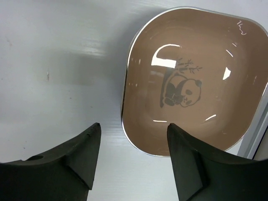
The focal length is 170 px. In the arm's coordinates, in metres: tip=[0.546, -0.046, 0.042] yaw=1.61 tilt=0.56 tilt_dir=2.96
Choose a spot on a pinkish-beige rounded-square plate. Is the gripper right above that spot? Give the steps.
Pinkish-beige rounded-square plate: at (192, 84)
Where the gripper would land: (129, 112)
Error right in the picture: about 0.075 m
Error up in the picture: about 0.027 m
Picture right, in the arm's axes = (cos(yaw), sin(yaw)) = (cos(1.61), sin(1.61)) = (-0.039, 0.999)
Picture up, in the arm's axes = (-sin(yaw), cos(yaw)) = (-0.999, -0.039)
Move = error right * picture right + error up * picture up = 0.075 * (-0.039, 0.999) + 0.027 * (-0.999, -0.039) = (-0.030, 0.074) m
Target = tip + move = (0.546, -0.046) + (-0.030, 0.074) = (0.516, 0.028) m
Distance to move = sqrt((-0.030)^2 + 0.074^2) = 0.080 m
Lined up (within 0.02 m)? 0.080 >= 0.02, so no
